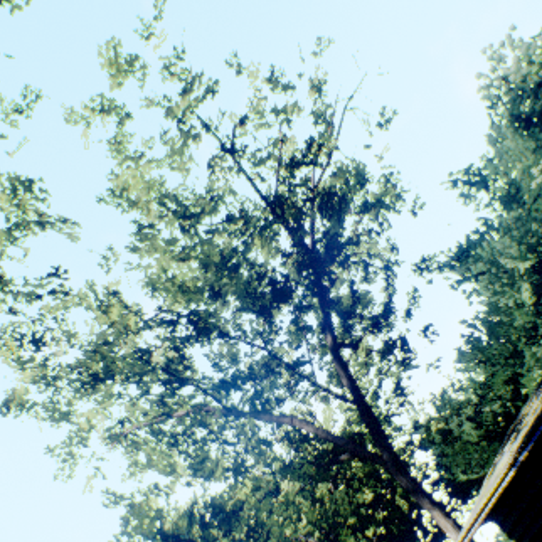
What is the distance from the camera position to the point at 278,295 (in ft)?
71.1

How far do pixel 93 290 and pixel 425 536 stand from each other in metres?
46.1

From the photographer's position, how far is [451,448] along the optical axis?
54.0 m

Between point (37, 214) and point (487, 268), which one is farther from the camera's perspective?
point (487, 268)

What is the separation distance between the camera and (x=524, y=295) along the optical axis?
30.8 meters

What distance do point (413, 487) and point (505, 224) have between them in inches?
1105

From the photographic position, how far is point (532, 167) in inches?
1350

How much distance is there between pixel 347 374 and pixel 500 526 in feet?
27.8

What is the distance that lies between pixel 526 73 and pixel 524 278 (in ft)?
59.6

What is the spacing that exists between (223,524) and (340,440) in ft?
16.5

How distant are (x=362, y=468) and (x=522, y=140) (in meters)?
24.4

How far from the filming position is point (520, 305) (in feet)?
105

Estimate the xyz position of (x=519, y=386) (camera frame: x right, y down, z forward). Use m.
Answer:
(24.83, 11.72, 51.77)

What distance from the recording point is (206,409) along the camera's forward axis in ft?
68.4

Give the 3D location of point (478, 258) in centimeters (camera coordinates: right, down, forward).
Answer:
(1493, -66, 3856)

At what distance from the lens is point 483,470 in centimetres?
4939

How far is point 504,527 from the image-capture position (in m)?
11.7

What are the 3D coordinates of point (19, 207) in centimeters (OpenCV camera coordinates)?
(-670, -155, 1505)

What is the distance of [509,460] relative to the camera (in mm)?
11056
